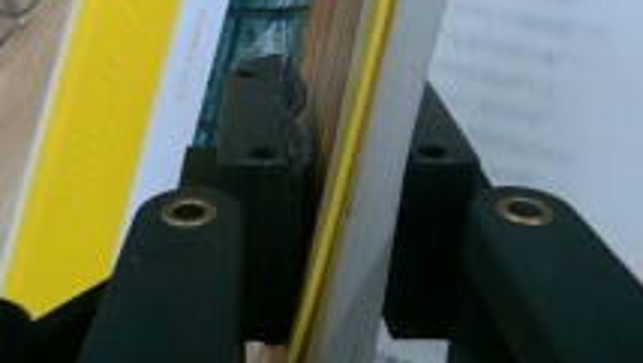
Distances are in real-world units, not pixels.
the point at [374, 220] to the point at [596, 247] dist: 2.5 cm.
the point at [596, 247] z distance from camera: 7.3 cm.
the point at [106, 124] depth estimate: 15.8 cm.
